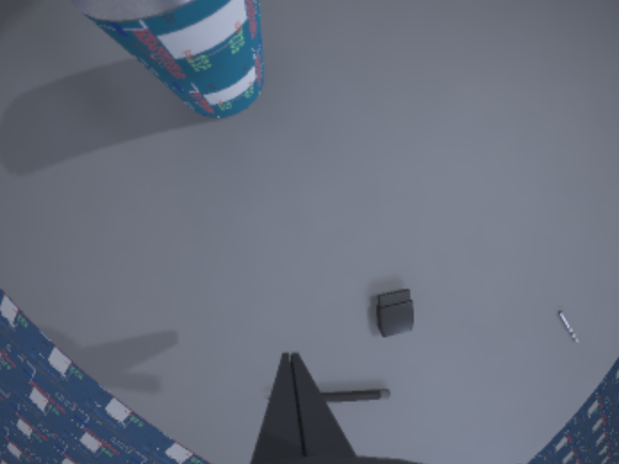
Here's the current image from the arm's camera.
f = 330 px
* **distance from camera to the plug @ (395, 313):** 0.21 m.
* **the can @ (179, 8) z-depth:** 0.06 m.
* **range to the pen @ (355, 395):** 0.22 m.
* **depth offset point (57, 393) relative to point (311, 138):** 0.77 m.
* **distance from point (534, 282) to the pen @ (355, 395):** 0.18 m.
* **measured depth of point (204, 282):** 0.20 m.
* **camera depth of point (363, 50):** 0.19 m.
